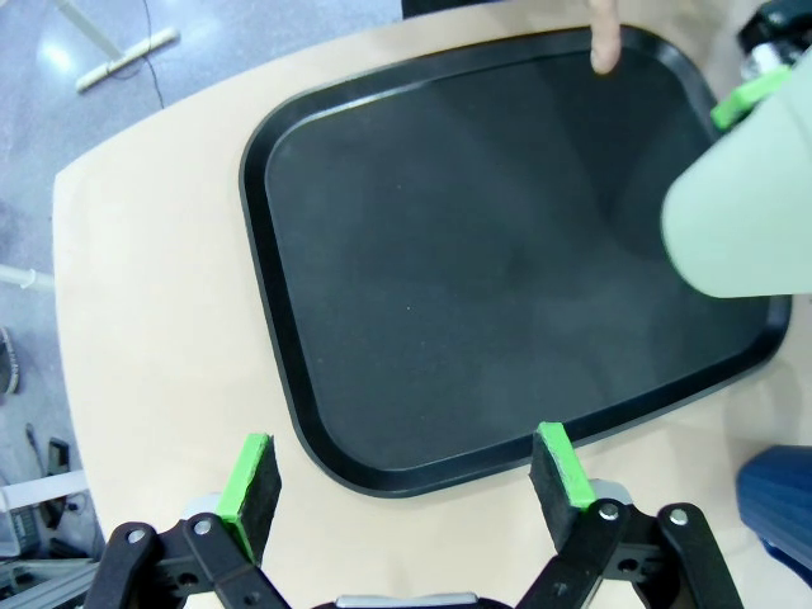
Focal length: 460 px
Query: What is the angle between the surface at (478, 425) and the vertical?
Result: approx. 90°
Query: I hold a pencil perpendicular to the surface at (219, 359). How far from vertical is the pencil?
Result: approx. 0°
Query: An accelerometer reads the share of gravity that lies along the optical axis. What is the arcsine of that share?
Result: approx. 81°
